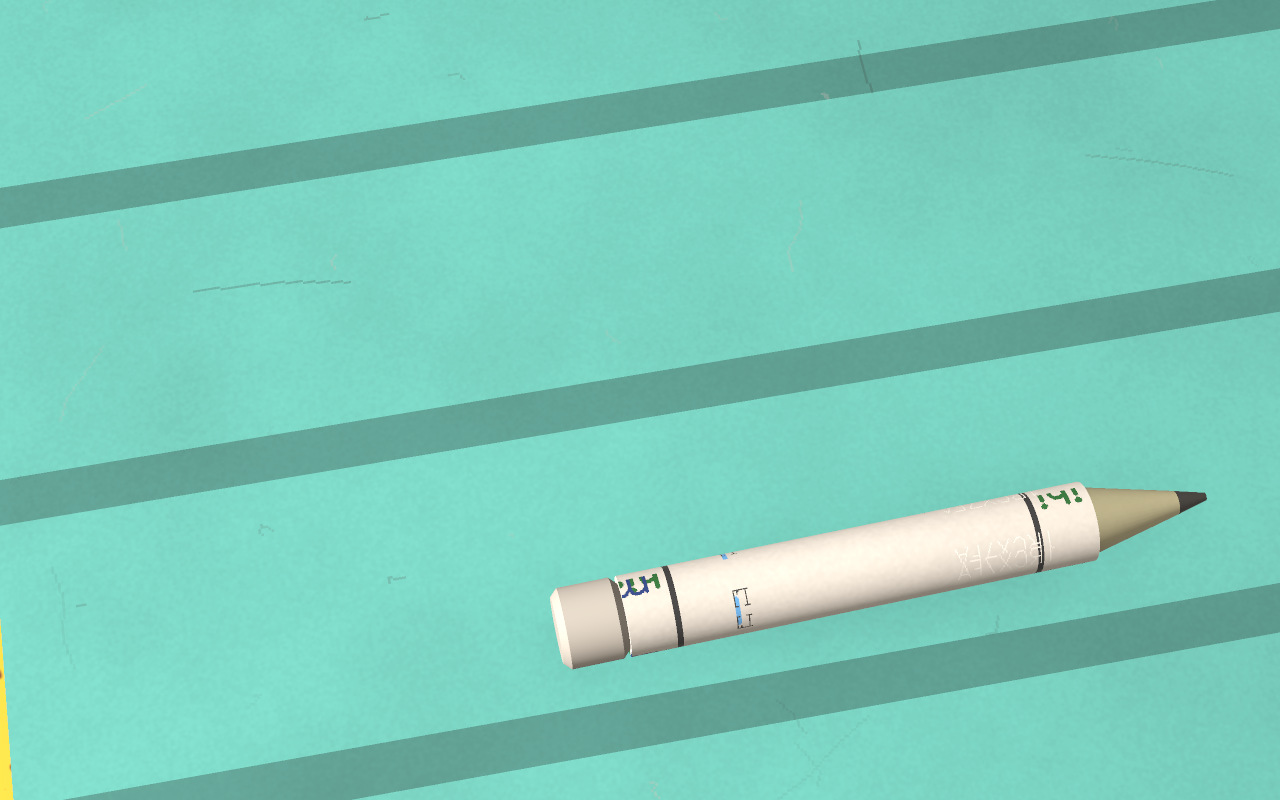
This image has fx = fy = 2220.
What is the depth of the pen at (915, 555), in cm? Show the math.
Physical size ≈ 9.0 cm
Opposite edges: (555, 630), (1205, 496)
Apparent size = √((1205 − 555)² + (630 − 496)²) = 664 px
Distance = focal length × physical size ÷ apparent size = 2220 × 9.0 ÷ 664 = 30.1 cm
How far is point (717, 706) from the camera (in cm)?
29.5
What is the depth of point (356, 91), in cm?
33.4
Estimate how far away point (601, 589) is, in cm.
29.1
